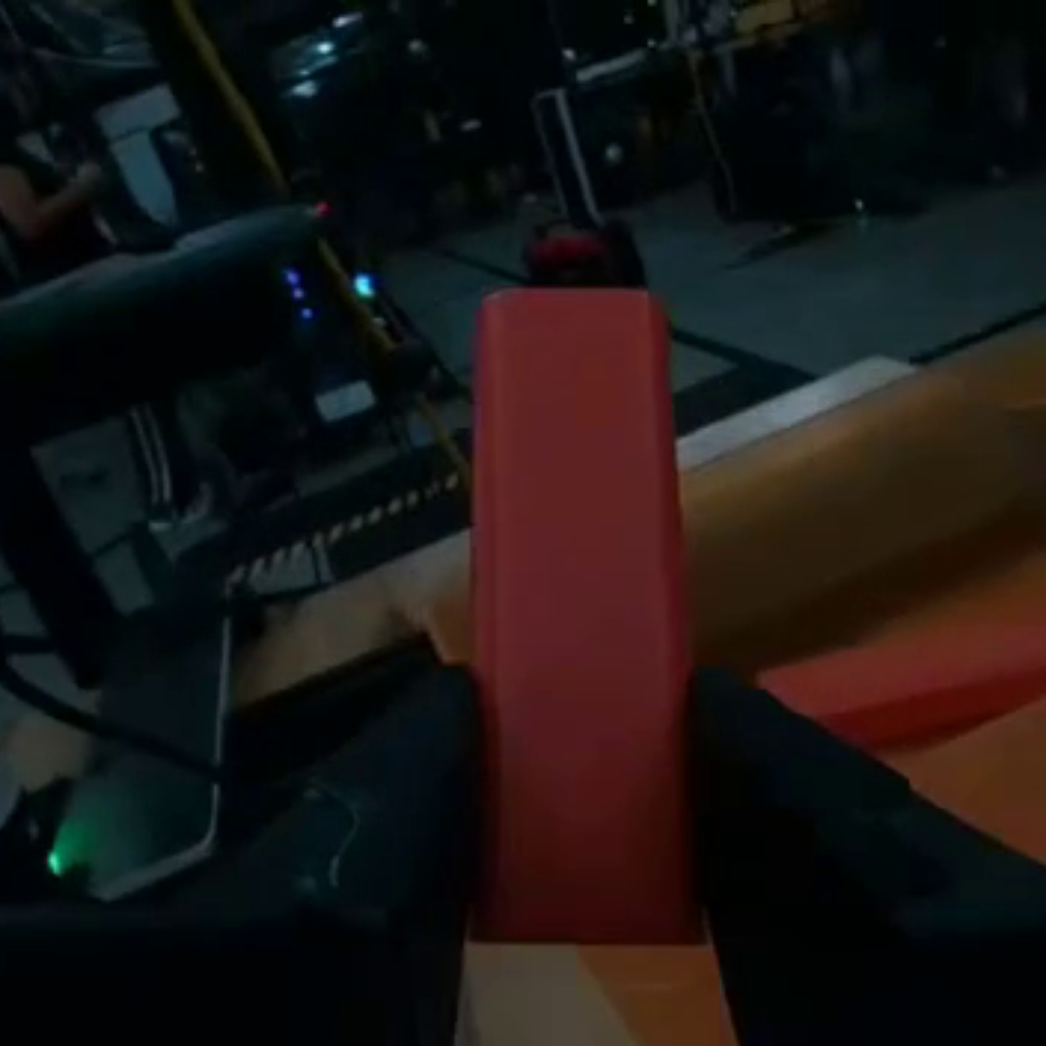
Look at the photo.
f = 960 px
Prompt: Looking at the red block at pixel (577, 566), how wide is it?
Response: 2.1 centimetres

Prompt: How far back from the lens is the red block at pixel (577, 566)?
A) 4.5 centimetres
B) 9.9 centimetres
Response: B

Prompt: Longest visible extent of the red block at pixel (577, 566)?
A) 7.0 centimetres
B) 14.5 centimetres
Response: A

